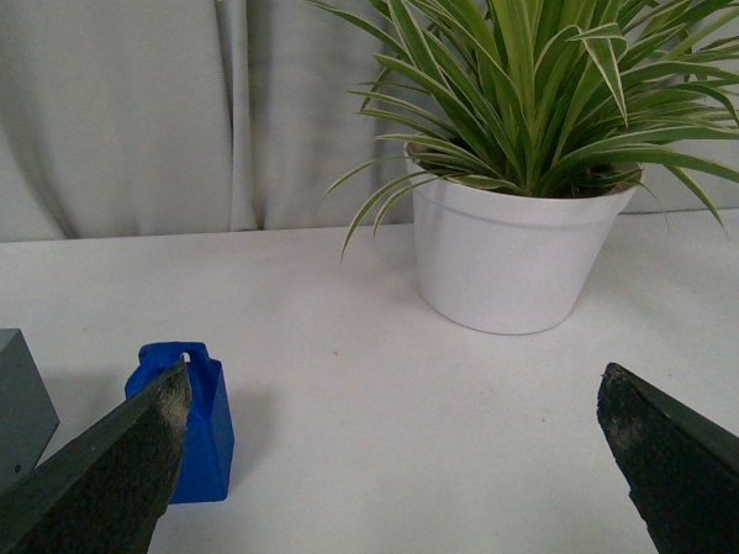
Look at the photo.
Prompt: If the gripper were to line up with the white pot seen at column 511, row 252, would it shift left or right? Format: JSON
Response: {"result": "right"}

Prompt: After a 17 cm push forward along its pointing axis, is the end effector still shy of the white pot seen at column 511, row 252? Format: JSON
Response: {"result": true}

